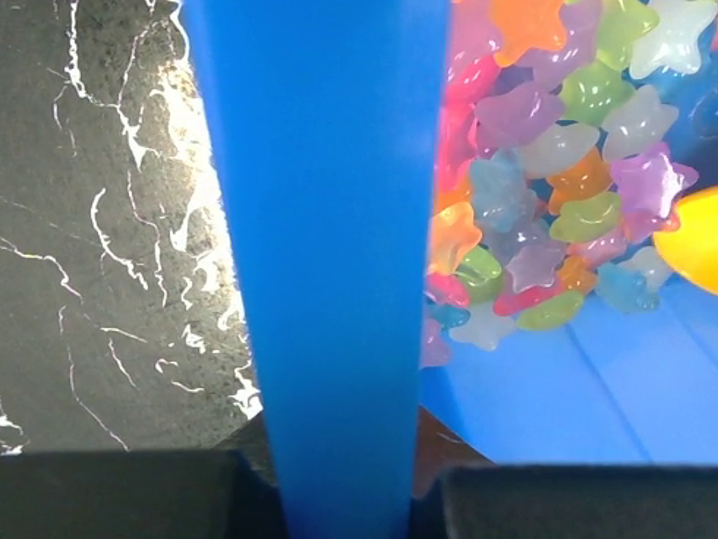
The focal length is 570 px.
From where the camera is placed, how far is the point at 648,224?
16.5 cm

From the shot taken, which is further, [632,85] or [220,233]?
[220,233]

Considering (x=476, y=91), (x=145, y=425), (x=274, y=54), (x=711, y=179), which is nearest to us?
(x=274, y=54)

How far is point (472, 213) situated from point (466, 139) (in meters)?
0.020

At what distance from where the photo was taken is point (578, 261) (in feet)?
0.563

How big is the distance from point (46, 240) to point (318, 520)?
0.187 meters

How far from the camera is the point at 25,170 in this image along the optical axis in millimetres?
191

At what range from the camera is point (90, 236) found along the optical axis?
0.204m

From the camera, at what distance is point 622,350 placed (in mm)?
173

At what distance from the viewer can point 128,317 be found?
0.724 ft

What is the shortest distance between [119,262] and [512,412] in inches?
5.79

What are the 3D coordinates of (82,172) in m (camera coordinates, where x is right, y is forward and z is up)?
(-0.093, 0.194, 0.033)

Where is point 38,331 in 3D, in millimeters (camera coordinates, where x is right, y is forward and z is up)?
(-123, 218, -24)

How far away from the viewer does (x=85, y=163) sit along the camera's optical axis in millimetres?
193

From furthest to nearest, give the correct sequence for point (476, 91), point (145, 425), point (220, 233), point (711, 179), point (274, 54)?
1. point (145, 425)
2. point (220, 233)
3. point (711, 179)
4. point (476, 91)
5. point (274, 54)

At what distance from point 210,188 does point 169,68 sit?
0.041 m

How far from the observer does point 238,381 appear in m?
0.242

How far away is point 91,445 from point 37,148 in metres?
0.131

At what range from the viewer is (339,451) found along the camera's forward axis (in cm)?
4.9

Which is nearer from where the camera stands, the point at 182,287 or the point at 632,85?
the point at 632,85

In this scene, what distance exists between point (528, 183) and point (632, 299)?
6.0 cm

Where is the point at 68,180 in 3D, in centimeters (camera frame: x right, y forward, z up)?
(-9.8, 19.4, 3.0)

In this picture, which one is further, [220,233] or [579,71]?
[220,233]
